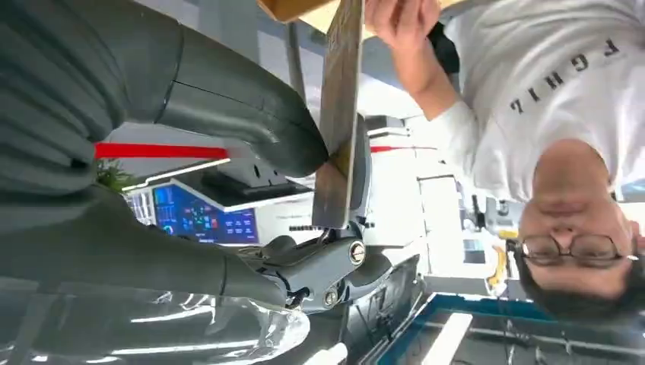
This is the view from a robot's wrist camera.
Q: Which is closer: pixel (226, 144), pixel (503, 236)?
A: pixel (226, 144)
